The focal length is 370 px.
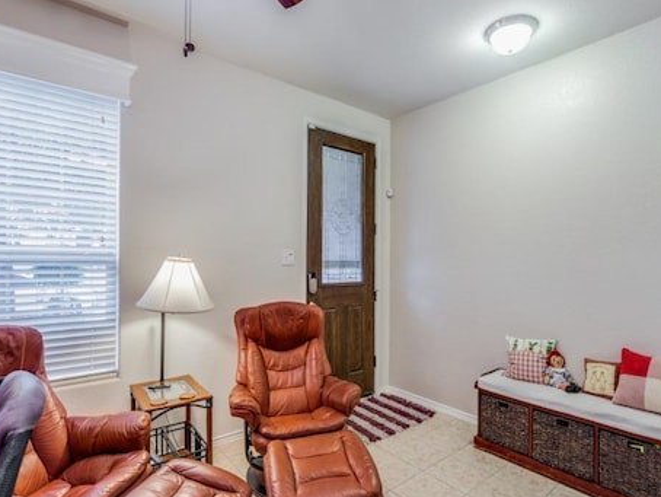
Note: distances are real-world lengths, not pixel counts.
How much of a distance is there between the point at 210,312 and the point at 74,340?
2.68 ft

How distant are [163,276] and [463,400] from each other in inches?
102

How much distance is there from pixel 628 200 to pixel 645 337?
2.80 feet

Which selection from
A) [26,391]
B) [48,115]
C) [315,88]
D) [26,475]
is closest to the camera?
[26,391]

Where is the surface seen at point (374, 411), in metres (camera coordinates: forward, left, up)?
(3.33, -0.40, -1.45)

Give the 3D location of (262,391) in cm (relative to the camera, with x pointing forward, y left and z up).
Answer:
(237, 43, -90)

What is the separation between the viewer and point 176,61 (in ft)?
8.32

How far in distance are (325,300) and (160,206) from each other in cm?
161

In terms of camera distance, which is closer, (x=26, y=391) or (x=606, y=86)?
(x=26, y=391)

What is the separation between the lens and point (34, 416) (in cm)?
72

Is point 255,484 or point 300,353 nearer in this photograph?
point 255,484

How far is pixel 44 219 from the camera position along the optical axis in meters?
2.07

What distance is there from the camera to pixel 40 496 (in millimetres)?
1527

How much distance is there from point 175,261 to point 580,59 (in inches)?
118

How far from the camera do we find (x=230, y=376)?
280cm

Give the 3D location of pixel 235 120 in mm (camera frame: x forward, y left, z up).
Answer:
(2833, 729, 983)

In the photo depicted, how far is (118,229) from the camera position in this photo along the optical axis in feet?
7.58

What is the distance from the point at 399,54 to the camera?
264 centimetres

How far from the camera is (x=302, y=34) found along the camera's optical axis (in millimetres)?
2401

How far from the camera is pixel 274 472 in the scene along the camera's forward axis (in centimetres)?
170

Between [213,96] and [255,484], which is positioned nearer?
[255,484]

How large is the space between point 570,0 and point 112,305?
3202 millimetres

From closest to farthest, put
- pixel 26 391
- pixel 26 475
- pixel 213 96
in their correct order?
1. pixel 26 391
2. pixel 26 475
3. pixel 213 96
